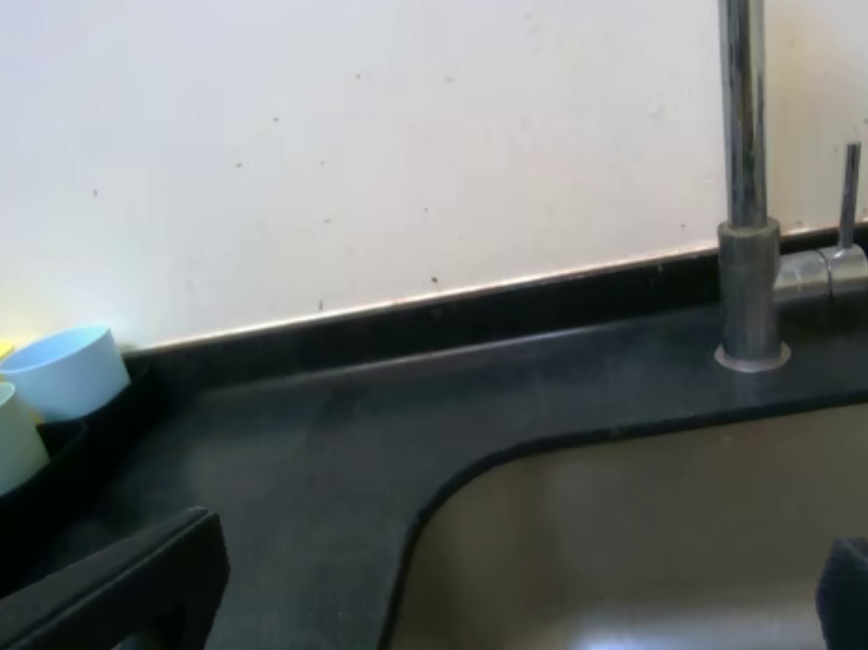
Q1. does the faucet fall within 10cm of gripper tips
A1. no

